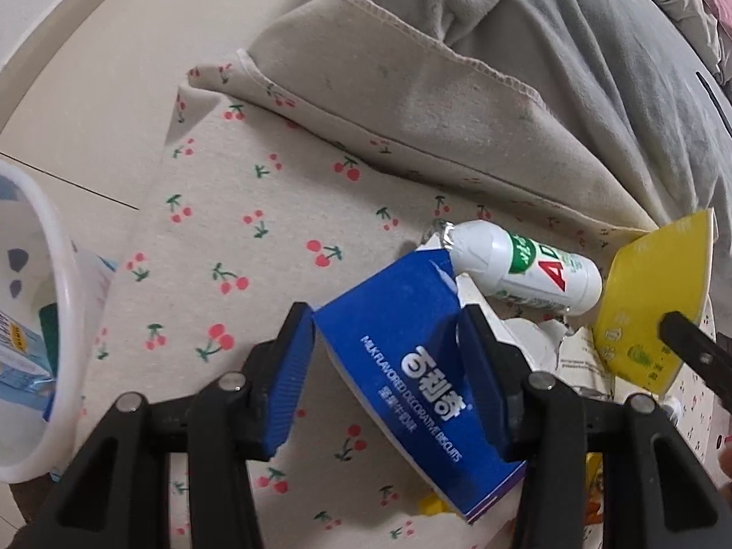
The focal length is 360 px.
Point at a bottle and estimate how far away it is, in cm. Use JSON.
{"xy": [518, 269], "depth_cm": 16.6}
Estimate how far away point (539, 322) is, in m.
0.194
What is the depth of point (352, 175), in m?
0.180
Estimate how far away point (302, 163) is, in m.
0.174
